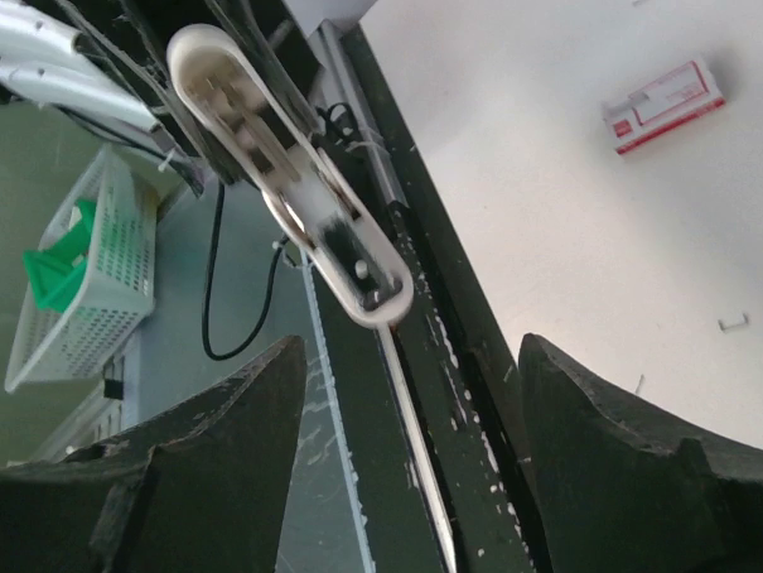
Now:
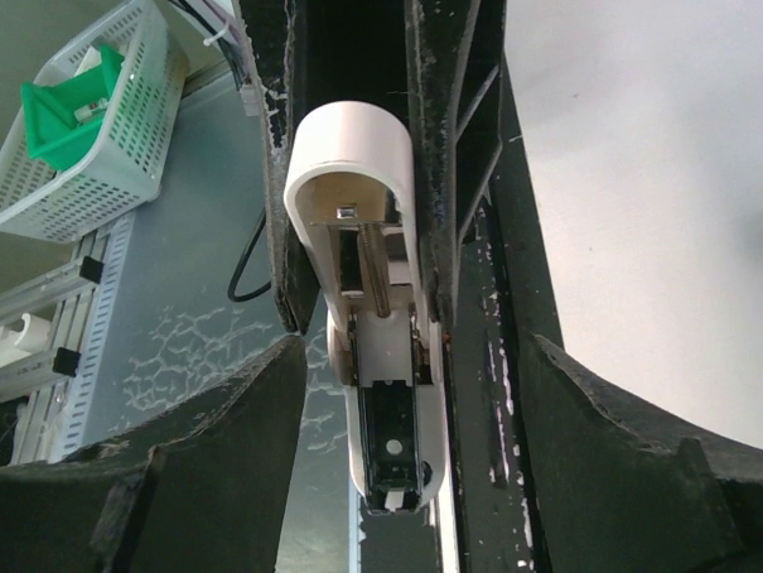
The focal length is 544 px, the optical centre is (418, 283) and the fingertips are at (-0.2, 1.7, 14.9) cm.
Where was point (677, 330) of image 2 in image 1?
[565, 242]
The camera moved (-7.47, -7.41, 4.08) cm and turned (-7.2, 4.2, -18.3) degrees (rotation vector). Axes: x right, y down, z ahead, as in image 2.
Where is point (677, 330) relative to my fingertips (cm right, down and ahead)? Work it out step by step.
Match in image 1: (565, 242)
Lens distortion: small
With the camera's turn undone = (565, 242) rotated by (7.2, -4.2, 18.3) degrees = (541, 217)
Shift in x = 541 - 677 = -136 px
Pixels from centre = 541 - 418 = 123 px
Depth = (focal length · move right - pixels from centre · move ahead) / shift = (544 · (-7.47) - 123 · 4.08) / (-136) = (-4063.68 - 501.84) / (-136) = -4565.52 / (-136) = 33.6 cm
Right of the camera ≈ 16.1 cm
Down from the camera ≈ 2.9 cm
Offset = (right, down, depth) - fingertips = (16.1, 2.9, 33.6) - (-0.2, 1.7, 14.9) = (16.3, 1.2, 18.7) cm
Would closing now pinch that exact spot? no
